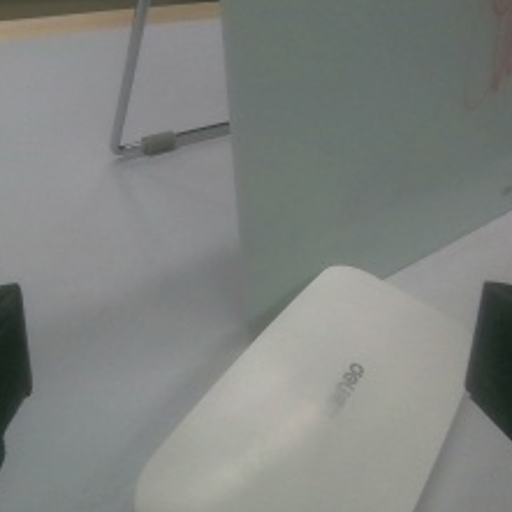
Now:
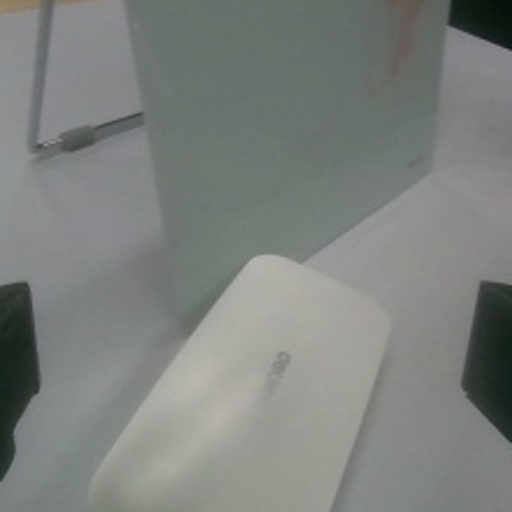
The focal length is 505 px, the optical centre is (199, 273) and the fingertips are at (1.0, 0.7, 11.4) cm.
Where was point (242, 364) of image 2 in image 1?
[309, 374]
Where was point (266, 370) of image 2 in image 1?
[336, 380]
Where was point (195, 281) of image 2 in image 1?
[266, 286]
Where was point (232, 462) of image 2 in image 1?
[291, 473]
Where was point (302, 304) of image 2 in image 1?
[379, 319]
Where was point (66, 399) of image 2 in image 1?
[122, 393]
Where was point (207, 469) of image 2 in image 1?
[263, 478]
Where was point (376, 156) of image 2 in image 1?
[468, 177]
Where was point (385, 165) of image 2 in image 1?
[478, 188]
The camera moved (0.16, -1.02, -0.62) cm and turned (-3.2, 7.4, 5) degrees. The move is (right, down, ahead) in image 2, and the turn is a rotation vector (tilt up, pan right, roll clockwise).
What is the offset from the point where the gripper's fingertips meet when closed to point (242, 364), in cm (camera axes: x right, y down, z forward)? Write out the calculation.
In image 1: (309, 374)
Lens distortion: small
Without the rotation = (309, 374) rotated by (3.2, -7.4, -5) degrees = (248, 336)
Parallax in y = 336 - 364 = -28 px
Pixels from centre = 336 - 273 = 63 px
Depth = (focal length * move down - pixels from centre * move ahead) / parallax = (505 * (-1.02) - 63 * (-0.62)) / (-28) = (-515.1 - (-39.06)) / (-28) = -476.04 / (-28) = 17.0 cm
Right of the camera = (x - centre x) * depth / focal length = (242 - 199) * 17.0 / 505 = 1.4 cm
Down from the camera = (y - centre y) * depth / focal length = (364 - 273) * 17.0 / 505 = 3.1 cm
From the fingertips = (right, down, depth) - fingertips = (1.4, 3.1, 17.0) - (1.0, 0.7, 11.4) = (0.4, 2.4, 5.6) cm
Between the fingers? no
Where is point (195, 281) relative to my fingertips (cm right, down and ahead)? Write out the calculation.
In image 1: (266, 286)
Lens distortion: small
Without the rotation = (266, 286) rotated by (3.2, -7.4, -5) degrees = (200, 255)
Parallax in y = 255 - 281 = -26 px
Pixels from centre = 255 - 273 = -18 px
Depth = (focal length * move down - pixels from centre * move ahead) / parallax = (505 * (-1.02) - (-18) * (-0.62)) / (-26) = (-515.1 - 11.16) / (-26) = -526.26 / (-26) = 20.2 cm
Right of the camera = (x - centre x) * depth / focal length = (195 - 199) * 20.2 / 505 = -0.2 cm
Down from the camera = (y - centre y) * depth / focal length = (281 - 273) * 20.2 / 505 = 0.3 cm
From the fingertips = (right, down, depth) - fingertips = (-0.2, 0.3, 20.2) - (1.0, 0.7, 11.4) = (-1.2, -0.4, 8.8) cm
Between the fingers? no
